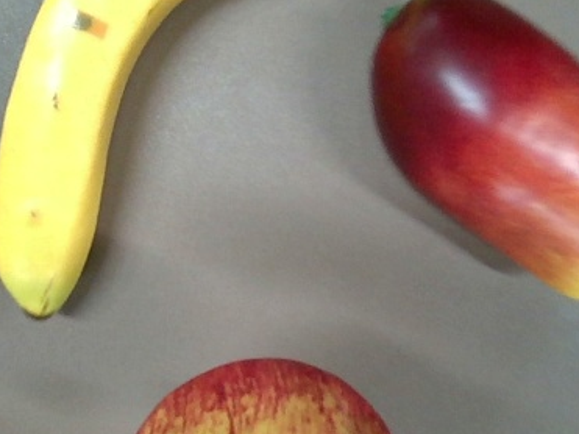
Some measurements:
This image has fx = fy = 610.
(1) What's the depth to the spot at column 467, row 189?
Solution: 19.3cm
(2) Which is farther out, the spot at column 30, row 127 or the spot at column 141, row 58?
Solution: The spot at column 141, row 58
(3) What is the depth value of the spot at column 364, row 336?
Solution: 24.7cm
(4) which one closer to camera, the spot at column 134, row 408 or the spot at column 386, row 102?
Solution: The spot at column 386, row 102
